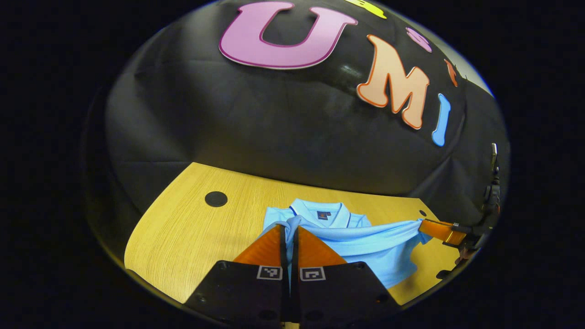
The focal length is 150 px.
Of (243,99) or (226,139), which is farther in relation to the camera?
(226,139)

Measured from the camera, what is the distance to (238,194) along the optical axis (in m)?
0.314

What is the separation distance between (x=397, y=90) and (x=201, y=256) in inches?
24.03

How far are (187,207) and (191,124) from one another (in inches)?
9.48

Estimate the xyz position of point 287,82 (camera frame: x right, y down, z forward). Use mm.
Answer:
(-12, -219, 281)

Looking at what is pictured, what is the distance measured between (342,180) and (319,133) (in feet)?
0.594

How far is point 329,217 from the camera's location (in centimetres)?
31.5

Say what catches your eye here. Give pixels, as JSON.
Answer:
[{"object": "light blue shirt", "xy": [365, 240]}]

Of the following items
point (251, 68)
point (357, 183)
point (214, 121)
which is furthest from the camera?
point (357, 183)

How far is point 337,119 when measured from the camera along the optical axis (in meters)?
0.330

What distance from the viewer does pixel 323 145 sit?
1.194 feet

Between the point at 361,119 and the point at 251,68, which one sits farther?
the point at 361,119

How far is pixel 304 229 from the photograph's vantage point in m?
0.134

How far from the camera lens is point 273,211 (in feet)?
0.959

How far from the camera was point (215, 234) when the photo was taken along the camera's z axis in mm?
203

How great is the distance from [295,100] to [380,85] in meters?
0.236

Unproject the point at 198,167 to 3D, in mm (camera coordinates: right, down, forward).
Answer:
(-266, 1, 351)

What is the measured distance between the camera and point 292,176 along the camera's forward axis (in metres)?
0.408
